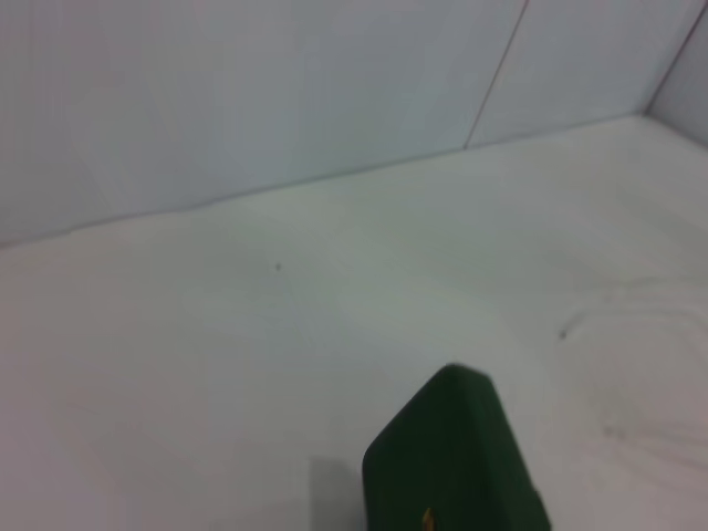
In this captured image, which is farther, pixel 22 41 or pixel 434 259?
pixel 434 259

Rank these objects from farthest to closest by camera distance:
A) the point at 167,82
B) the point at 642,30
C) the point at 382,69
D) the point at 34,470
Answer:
the point at 642,30
the point at 382,69
the point at 167,82
the point at 34,470

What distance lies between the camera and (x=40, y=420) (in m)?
0.314

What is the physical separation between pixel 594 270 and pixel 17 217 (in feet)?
1.286

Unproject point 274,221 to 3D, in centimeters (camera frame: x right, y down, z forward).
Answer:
(-4.9, -3.2, 45.7)

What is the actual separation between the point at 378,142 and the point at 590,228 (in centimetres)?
19.4

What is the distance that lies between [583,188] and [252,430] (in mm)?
419

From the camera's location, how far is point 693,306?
507 millimetres

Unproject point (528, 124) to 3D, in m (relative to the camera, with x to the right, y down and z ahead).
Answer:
(0.173, -0.138, 0.646)

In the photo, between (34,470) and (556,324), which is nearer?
(34,470)

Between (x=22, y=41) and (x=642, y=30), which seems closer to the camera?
(x=22, y=41)

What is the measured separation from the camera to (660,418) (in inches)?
15.84

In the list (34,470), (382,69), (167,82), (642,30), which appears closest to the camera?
(34,470)

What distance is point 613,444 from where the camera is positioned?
37.7 cm

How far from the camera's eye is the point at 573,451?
0.366 meters

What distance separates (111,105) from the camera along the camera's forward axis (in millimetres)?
360

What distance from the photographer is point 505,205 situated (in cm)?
55.1

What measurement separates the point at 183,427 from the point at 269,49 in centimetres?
21.5

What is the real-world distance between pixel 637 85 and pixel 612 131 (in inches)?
2.37

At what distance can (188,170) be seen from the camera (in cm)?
42.4

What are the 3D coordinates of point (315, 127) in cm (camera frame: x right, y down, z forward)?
(-2.1, -9.6, 45.7)

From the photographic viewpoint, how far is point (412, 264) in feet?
1.472

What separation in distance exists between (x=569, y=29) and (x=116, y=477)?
0.503 metres
